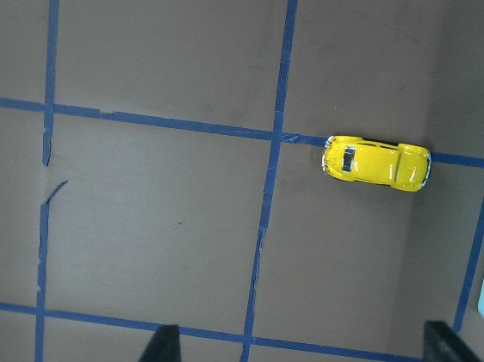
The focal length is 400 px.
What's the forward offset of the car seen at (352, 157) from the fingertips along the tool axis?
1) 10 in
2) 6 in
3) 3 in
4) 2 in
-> 1
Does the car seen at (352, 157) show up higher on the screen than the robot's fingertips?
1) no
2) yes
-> 2
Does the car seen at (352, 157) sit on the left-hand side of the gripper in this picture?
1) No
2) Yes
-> 1
